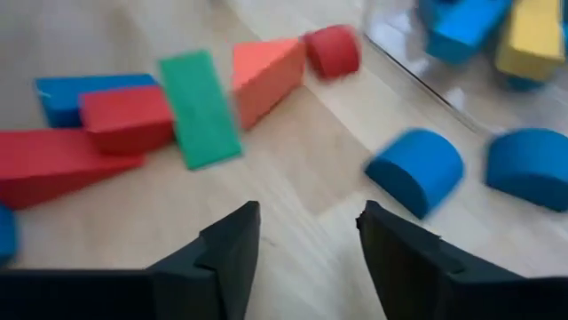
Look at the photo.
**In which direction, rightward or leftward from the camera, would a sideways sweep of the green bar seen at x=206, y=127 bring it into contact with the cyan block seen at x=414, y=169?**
rightward

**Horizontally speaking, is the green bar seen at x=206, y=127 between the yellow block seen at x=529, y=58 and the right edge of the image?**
no

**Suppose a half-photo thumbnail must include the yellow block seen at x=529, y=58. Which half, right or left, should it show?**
right

